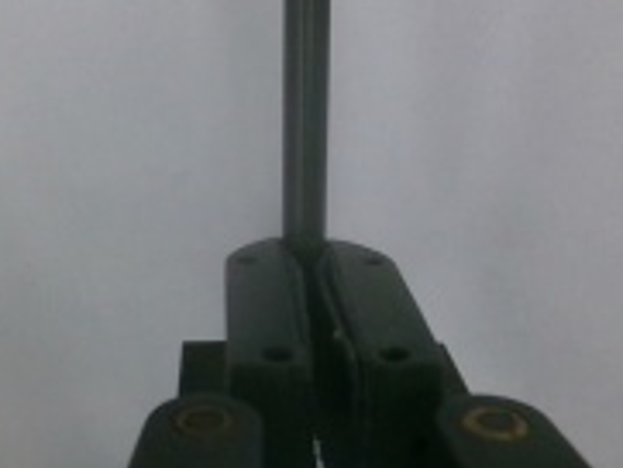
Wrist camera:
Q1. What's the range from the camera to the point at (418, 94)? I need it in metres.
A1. 0.144 m

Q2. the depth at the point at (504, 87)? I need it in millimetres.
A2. 144 mm

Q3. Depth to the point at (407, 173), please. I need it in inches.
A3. 5.6 in

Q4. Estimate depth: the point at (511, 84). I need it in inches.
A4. 5.7 in

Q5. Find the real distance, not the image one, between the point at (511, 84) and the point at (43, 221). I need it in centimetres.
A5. 9.3 cm

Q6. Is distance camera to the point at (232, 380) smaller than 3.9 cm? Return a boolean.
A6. false

